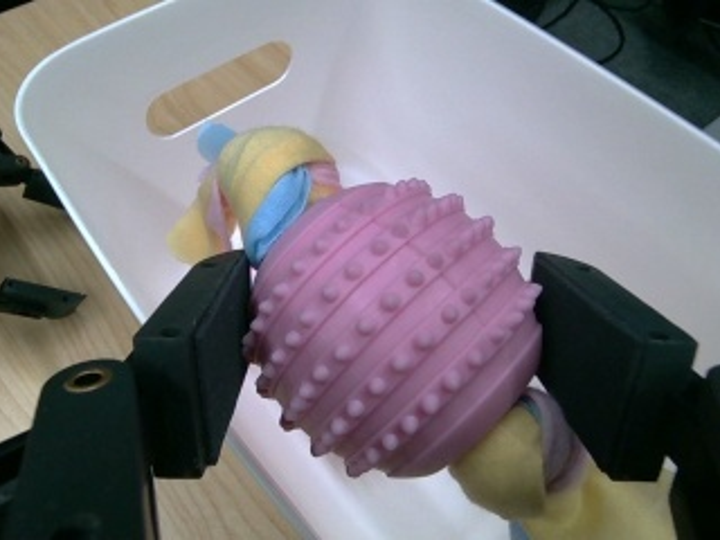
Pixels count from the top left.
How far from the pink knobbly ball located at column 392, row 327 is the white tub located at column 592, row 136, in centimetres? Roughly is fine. 17 cm
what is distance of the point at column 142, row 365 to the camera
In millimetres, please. 66 mm
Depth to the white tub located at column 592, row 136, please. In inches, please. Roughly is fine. 8 in
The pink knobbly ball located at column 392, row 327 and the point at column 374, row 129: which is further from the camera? the point at column 374, row 129
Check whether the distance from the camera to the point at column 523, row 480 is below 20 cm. yes
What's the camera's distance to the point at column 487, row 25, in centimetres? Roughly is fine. 21 cm
